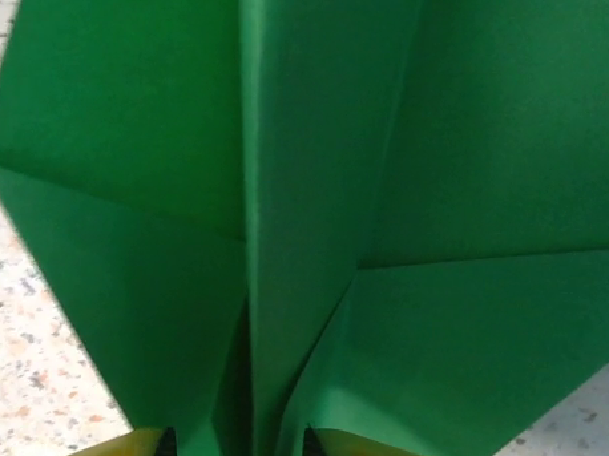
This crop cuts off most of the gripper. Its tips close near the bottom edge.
**Move the jaws to point at the thin green paper sheet at (317, 181): how far each way? Round it.**
right: 1 cm, up: 5 cm

**Checking: how far is the thin green paper sheet at (317, 181) from my camera right now? Round it.**
8 cm

